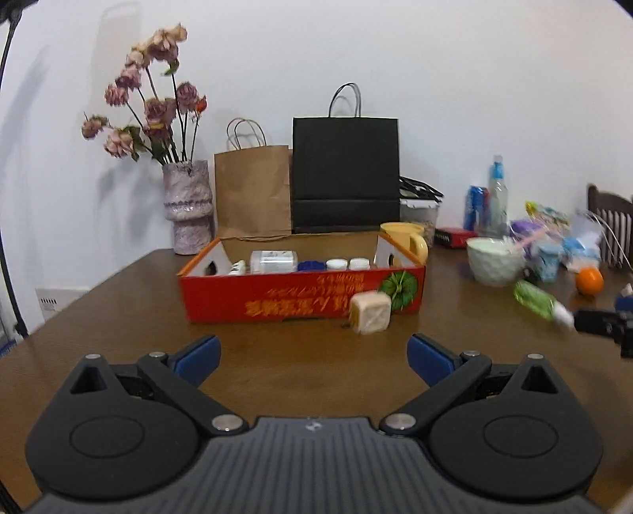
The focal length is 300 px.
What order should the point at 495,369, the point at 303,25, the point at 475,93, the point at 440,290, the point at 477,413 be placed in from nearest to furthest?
the point at 477,413, the point at 495,369, the point at 440,290, the point at 303,25, the point at 475,93

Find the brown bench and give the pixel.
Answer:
[309,368]

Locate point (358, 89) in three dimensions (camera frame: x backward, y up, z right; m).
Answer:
(-0.695, 0.469, 0.117)

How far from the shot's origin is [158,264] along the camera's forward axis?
25.76 inches

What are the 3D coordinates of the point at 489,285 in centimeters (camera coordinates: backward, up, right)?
(-47.6, -4.0, 32.2)

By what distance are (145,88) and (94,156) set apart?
0.942ft

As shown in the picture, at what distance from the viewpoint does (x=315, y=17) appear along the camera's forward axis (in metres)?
0.622

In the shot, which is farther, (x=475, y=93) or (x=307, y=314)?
(x=475, y=93)

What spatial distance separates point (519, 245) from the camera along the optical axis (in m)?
0.470

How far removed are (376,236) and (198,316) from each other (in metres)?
0.374

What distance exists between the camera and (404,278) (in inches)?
14.82

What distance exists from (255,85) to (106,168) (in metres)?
0.548

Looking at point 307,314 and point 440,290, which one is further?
point 440,290

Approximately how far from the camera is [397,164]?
65.1 centimetres

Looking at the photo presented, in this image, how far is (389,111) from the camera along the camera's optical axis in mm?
714

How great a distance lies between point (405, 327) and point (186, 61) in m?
0.885

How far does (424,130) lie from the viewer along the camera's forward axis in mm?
728

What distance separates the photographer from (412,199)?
681mm
